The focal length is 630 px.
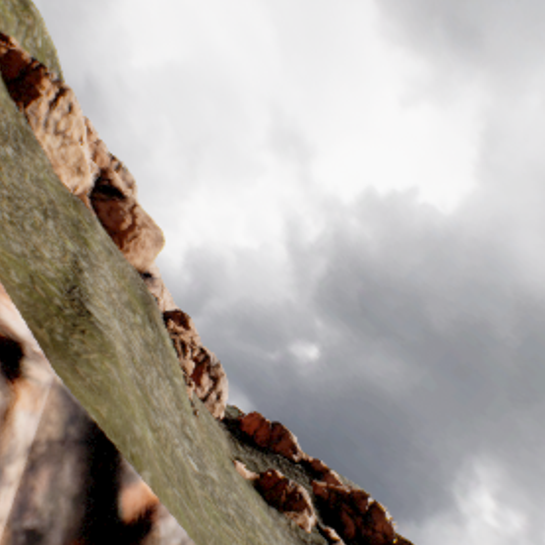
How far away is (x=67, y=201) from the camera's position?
171 ft

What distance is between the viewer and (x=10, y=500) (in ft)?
11.5

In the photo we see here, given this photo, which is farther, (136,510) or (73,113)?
(73,113)

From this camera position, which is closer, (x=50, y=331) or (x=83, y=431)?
(x=83, y=431)

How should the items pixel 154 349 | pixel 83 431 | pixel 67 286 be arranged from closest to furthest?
pixel 83 431
pixel 67 286
pixel 154 349

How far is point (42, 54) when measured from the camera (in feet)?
260

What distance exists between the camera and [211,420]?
5990cm

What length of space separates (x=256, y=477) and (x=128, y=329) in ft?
71.8

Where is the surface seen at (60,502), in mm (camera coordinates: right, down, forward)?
(-1302, 1421, 3785)

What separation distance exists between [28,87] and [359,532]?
5268 centimetres

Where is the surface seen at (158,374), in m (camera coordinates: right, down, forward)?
(-8.22, 7.52, 44.83)

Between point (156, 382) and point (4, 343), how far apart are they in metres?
40.1

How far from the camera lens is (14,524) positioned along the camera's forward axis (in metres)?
3.51

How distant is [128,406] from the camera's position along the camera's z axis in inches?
1152

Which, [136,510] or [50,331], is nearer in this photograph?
[136,510]

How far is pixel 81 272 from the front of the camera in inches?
1596

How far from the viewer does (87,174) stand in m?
61.7

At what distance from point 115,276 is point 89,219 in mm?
8388

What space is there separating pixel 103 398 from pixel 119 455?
2403cm

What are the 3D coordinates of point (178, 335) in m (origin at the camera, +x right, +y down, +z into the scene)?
(-8.93, 6.17, 59.03)

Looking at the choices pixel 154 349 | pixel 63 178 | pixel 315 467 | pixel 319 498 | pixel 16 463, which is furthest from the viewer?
pixel 315 467

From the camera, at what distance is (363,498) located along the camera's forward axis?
6373 cm

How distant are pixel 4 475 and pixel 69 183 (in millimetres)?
57830
